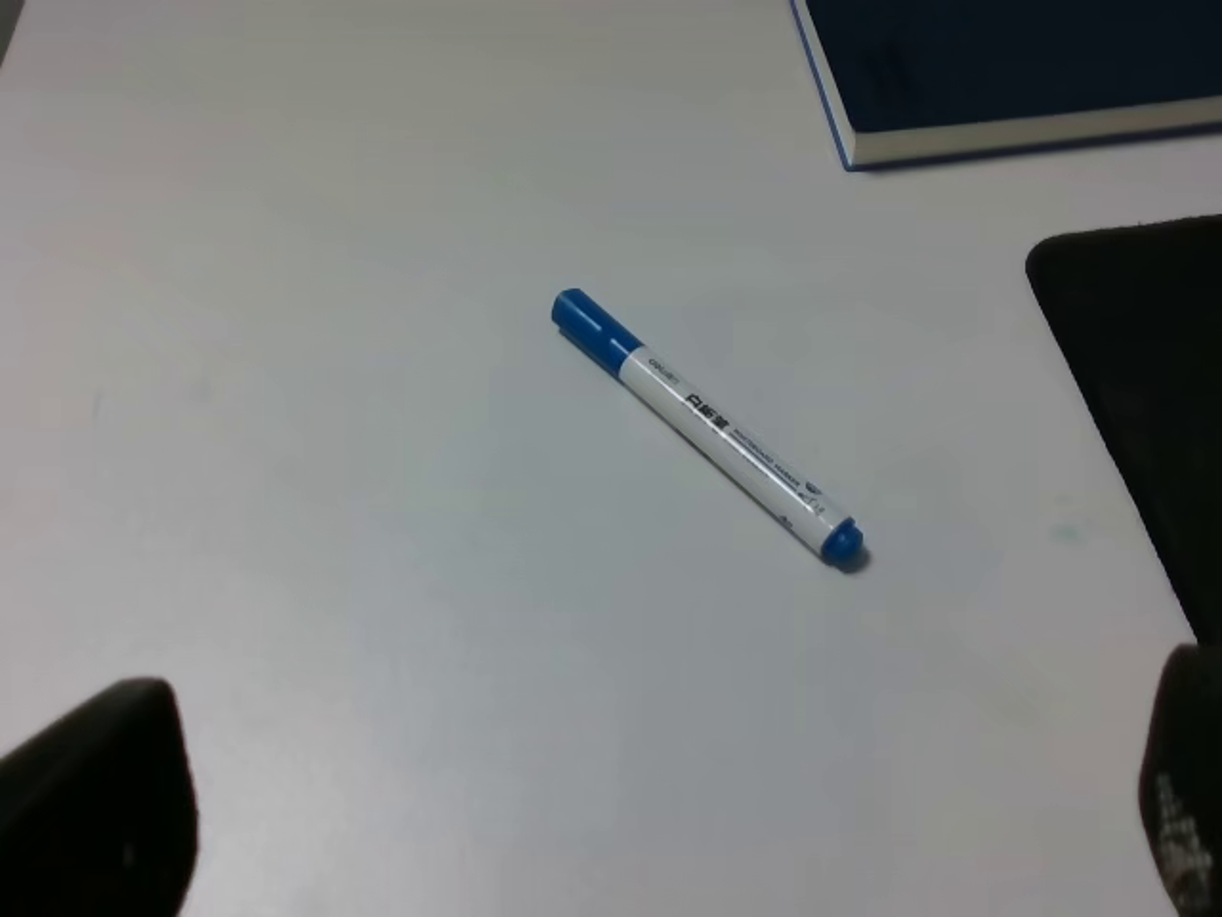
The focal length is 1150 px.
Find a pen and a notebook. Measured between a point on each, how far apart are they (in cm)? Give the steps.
Pen: pixel (736, 449), depth ≈ 37.9 cm
Notebook: pixel (923, 81), depth ≈ 47.6 cm
Difference in the image plane ≈ 17.4 cm
Depth difference = 47.6 − 37.9 = 9.7 cm
Straight-line distance = √(difference in the image plane² + depth difference²) = √(17.4² + 9.7²) = 19.9 cm
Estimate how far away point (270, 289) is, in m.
0.428
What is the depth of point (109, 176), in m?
0.455
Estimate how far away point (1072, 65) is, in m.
0.484
